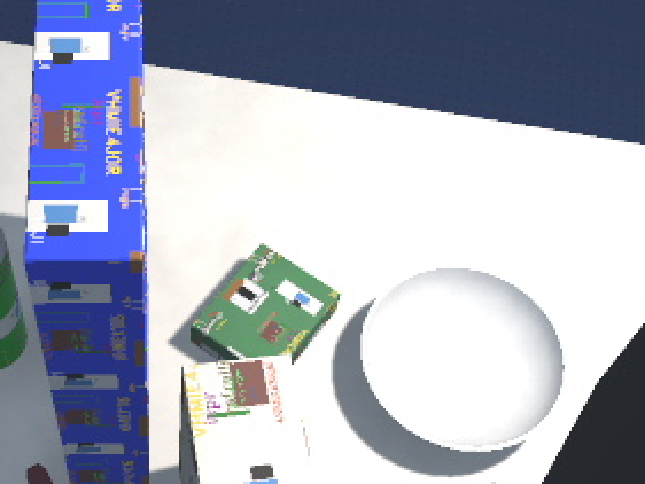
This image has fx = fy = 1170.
Is pixel (81,326) less than 40 cm from the camera? (yes/no)
no
Is pixel (444,425) less than 35 cm from the camera? (yes/no)
no
Is pixel (40,466) less than 110 cm from the camera? (yes/no)
yes
Is pixel (501,315) less than 140 cm from the camera? (yes/no)
yes
Is pixel (611,143) less than 130 cm from the camera? (yes/no)
yes
Is pixel (501,285) less than 61 cm from the camera? (yes/no)
no
Tell me the distance from the camera to pixel (189,379). Measure in centimetres. Number only.
64.6
I want to know how far pixel (81,326) is from pixel (501,315). Measure in centimetres. Number only.
38.6
